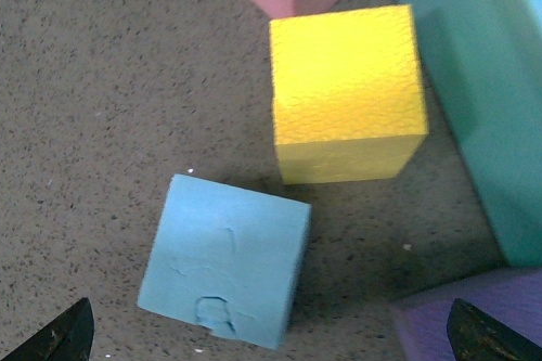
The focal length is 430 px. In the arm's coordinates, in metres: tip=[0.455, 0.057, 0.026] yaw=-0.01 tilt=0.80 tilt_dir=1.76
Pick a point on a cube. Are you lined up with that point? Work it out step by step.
Cube: pixel (348, 102)
Going straight down, the gripper lands at: (281, 317)
Offset right in the image ~ 0.028 m
Offset up in the image ~ 0.083 m
Image right, in the arm's axes = (cos(yaw), sin(yaw)) = (cos(-0.01), sin(-0.01)) = (1.000, -0.010)
Image up, in the arm's axes = (-sin(yaw), cos(yaw)) = (0.010, 1.000)
Move = offset right * image right + offset up * image up = 0.028 * (1.000, -0.010) + 0.083 * (0.010, 1.000) = (0.029, 0.083) m
New position = tip + move = (0.455, 0.057) + (0.029, 0.083) = (0.484, 0.140) m
Distance to move = sqrt(0.029**2 + 0.083**2) = 0.088 m
Lined up (within 0.02 m)? 0.088 >= 0.02, so no
